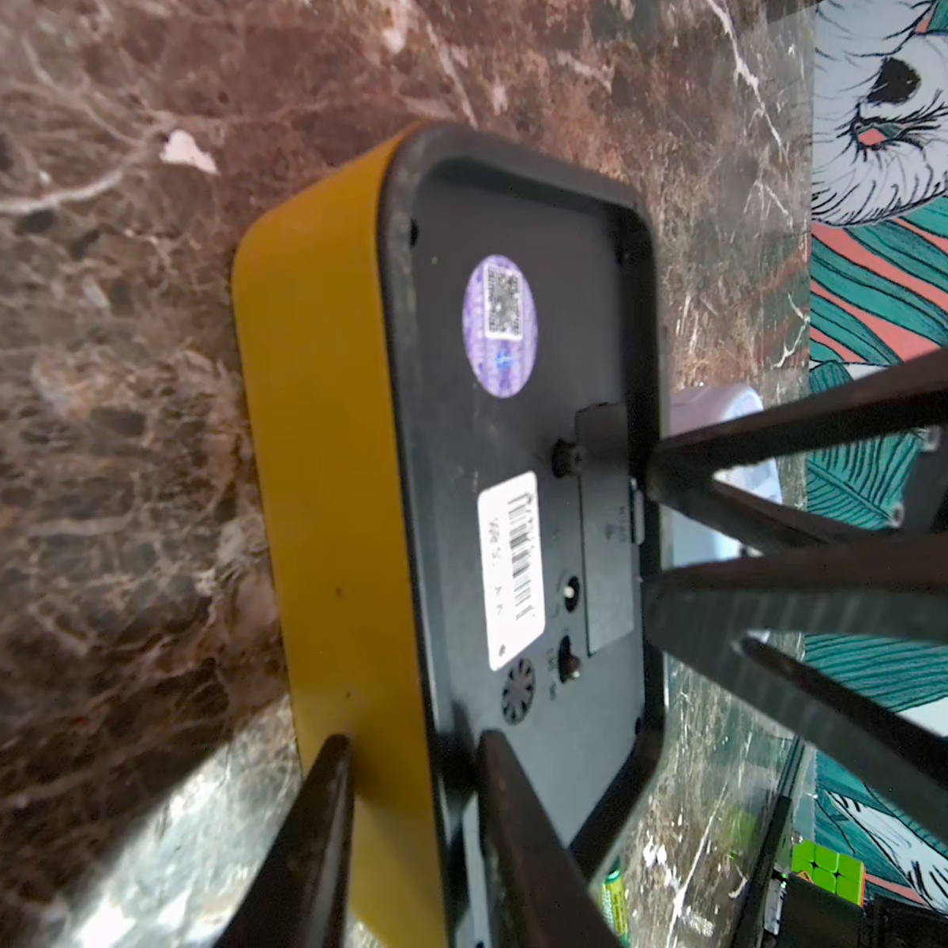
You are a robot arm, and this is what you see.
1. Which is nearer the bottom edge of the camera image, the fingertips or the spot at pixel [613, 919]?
The spot at pixel [613, 919] is nearer the bottom of the camera image than the fingertips.
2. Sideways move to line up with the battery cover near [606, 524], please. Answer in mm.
47 millimetres to the right.
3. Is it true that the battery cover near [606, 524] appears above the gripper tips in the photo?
Yes.
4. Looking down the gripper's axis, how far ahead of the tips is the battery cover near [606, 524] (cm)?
4 centimetres from the fingertips.
